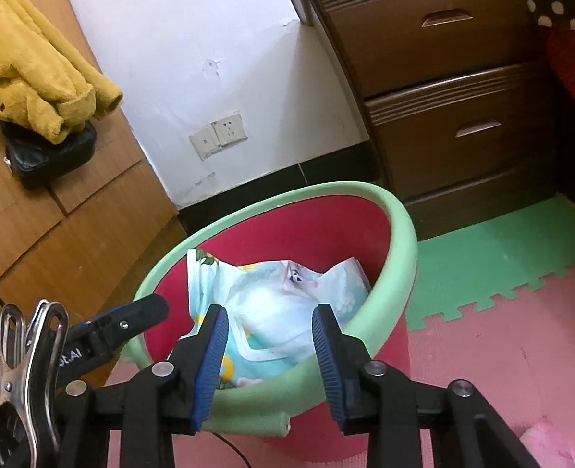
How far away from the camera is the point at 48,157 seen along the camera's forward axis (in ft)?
1.418

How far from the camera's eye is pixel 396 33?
1.167 ft

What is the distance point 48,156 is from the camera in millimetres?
431

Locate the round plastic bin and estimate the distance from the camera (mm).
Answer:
(392, 260), 161 mm

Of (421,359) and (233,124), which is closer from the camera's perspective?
(421,359)

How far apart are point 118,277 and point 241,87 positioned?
2.054 ft

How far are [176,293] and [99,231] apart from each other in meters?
0.514

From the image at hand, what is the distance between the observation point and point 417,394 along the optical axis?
7.0 cm

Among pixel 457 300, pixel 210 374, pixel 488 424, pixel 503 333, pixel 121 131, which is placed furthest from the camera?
pixel 121 131

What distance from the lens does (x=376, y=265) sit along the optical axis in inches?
11.05

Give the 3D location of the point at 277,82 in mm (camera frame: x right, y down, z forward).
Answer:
(-24, -427, 754)

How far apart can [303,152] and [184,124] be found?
1.263 ft

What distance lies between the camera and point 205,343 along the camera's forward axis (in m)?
0.091

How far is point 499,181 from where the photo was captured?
0.459 metres

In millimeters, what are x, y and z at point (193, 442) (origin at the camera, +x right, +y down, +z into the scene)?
(-140, 324, 358)

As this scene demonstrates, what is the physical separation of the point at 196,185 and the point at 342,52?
2.315 ft

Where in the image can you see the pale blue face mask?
[271, 322]

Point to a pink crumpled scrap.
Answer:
[555,451]

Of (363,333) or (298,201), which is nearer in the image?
(363,333)

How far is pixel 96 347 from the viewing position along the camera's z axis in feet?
0.316
